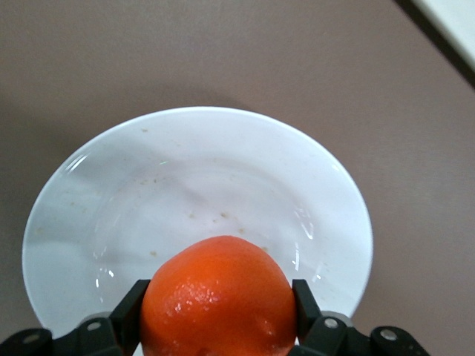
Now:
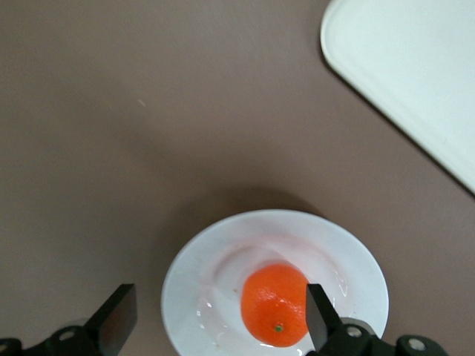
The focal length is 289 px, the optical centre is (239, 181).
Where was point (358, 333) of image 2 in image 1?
on the gripper
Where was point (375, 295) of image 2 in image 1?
[354, 235]
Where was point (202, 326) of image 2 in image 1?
hidden
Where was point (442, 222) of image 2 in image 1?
[433, 131]
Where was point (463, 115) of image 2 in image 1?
out of view
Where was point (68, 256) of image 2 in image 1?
out of view
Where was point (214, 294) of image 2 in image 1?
[125, 261]
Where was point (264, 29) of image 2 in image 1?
out of view
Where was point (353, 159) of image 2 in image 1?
[314, 36]
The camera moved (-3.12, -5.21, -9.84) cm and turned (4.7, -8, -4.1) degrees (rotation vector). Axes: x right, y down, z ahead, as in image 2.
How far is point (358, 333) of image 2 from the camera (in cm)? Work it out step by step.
Match in image 1: it moves with the camera, so can't triangulate
Depth ≈ 10.1 cm
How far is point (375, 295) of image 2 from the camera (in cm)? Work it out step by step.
Match in image 1: (354, 235)
Lens distortion: small
Without the rotation = (354, 235) rotated by (-4.7, 8, 4.1) degrees = (401, 275)
Disparity in x = 401 - 375 = 26 px
Pixels from centre = 401 - 239 = 162 px
Depth = (focal length * move right - pixels from centre * move ahead) / disparity = (289 * (-3.12) - 162 * (-9.84)) / 26 = (-901.68 - (-1594.08)) / 26 = 692.4 / 26 = 26.6 cm
